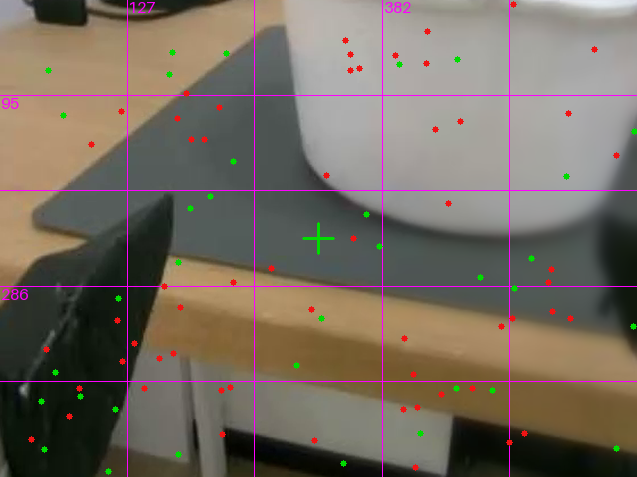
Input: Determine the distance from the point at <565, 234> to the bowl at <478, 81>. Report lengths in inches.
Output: 3.5 inches.
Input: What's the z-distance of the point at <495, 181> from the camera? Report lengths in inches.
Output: 10.4 inches.
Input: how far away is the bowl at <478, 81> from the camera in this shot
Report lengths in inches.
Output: 9.5 inches.
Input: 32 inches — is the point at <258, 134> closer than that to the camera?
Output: Yes.
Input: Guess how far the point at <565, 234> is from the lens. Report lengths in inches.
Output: 11.2 inches.
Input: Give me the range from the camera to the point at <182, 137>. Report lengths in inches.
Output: 14.7 inches.
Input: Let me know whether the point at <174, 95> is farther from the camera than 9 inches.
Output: Yes.
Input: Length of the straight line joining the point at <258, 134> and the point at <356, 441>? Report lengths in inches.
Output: 34.3 inches.
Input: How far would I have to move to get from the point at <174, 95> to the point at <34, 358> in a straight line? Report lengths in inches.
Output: 14.9 inches.
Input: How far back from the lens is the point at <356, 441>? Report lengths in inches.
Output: 45.6 inches.
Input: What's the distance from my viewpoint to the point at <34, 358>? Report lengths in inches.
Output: 3.2 inches.
